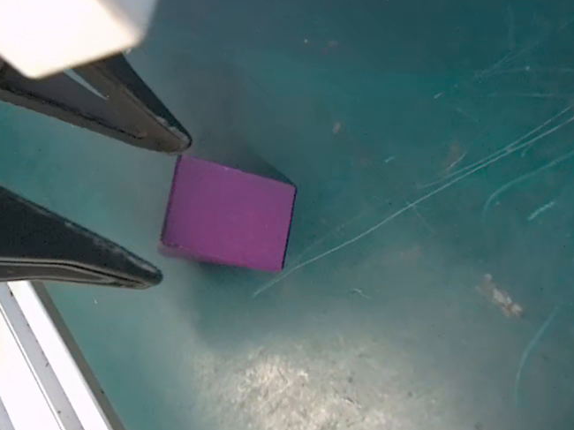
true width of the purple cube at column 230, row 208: 4.1 cm
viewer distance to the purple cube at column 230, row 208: 20.0 cm
